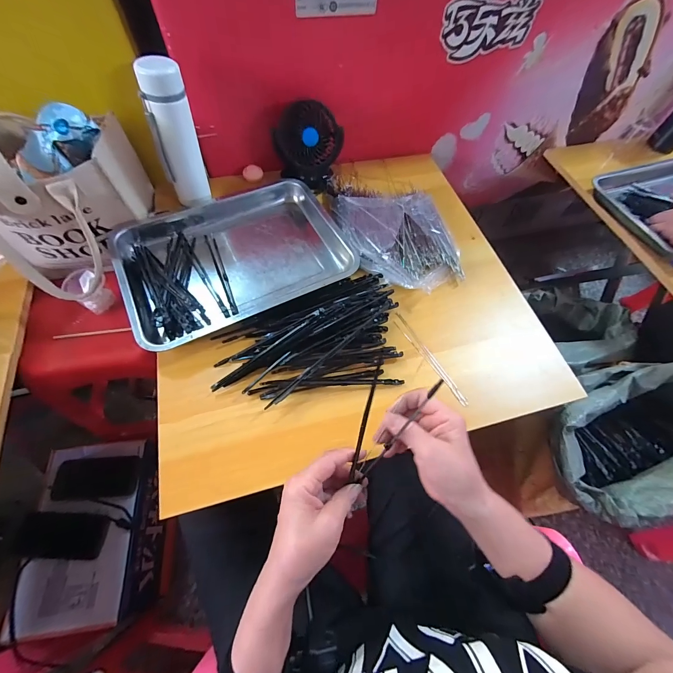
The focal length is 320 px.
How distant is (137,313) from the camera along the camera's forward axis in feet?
1.480

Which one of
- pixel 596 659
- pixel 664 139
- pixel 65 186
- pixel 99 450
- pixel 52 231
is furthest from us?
pixel 664 139

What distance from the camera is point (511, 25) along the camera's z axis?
556 mm

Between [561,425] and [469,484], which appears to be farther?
[561,425]

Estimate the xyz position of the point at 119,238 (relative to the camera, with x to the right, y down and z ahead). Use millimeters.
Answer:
(-352, -159, 515)

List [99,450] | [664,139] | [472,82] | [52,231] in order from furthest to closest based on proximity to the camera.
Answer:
[664,139]
[99,450]
[472,82]
[52,231]

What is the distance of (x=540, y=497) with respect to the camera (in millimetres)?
562

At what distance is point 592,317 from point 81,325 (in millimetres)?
1106

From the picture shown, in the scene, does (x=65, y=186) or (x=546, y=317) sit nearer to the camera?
(x=65, y=186)

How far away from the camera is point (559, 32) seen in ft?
1.928

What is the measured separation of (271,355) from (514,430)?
489mm

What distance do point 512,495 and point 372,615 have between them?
0.339 meters

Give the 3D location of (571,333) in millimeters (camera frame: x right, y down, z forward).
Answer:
(559, -7, 756)

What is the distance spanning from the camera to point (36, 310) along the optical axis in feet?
1.781

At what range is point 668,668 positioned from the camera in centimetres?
24.2

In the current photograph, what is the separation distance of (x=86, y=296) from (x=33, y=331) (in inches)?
4.46

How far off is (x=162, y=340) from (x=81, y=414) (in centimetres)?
37.1

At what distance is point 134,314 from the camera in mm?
449

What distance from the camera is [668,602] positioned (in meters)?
0.807

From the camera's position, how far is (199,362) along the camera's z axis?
17.91 inches

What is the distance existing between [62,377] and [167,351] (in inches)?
9.89

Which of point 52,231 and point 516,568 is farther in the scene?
point 52,231

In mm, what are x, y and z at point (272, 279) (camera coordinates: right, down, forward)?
(-107, -94, 527)
